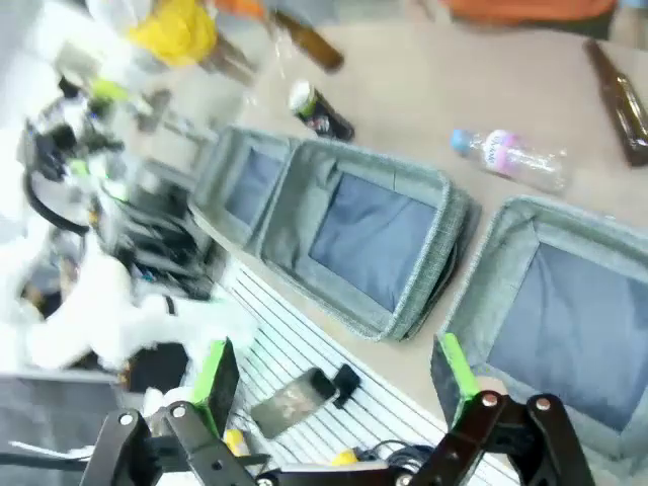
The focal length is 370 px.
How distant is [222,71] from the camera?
2.138m

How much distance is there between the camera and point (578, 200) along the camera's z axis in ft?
1.220

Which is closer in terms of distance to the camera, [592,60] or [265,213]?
[592,60]

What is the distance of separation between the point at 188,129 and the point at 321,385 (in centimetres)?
186.5

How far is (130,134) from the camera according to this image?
7.194 ft

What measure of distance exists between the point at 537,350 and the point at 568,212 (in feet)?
0.535

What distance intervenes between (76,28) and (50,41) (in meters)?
0.411

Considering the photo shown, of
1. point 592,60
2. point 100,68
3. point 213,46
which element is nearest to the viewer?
point 592,60

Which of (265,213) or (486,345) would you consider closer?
(486,345)

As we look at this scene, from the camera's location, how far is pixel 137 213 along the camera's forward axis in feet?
6.631

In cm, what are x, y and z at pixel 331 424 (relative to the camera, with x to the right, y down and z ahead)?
(1.5, 36.0, 70.2)

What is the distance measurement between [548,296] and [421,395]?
0.683 feet

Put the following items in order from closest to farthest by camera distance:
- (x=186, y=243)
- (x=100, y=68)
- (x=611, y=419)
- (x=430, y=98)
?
(x=611, y=419), (x=430, y=98), (x=186, y=243), (x=100, y=68)

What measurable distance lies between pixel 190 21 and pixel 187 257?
1.593 metres

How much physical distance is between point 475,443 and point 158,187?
236.2 centimetres

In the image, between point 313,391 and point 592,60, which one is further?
point 313,391

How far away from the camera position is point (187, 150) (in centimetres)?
212.4

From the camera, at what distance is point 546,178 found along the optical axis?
0.400 metres

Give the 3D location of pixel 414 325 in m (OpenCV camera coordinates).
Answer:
(0.121, 0.101, 0.477)

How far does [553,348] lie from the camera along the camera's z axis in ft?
1.157

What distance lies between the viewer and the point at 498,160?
0.414m

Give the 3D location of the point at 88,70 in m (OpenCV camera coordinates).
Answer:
(-3.253, -2.480, 3.912)

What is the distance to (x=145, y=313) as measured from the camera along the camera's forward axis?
0.788m
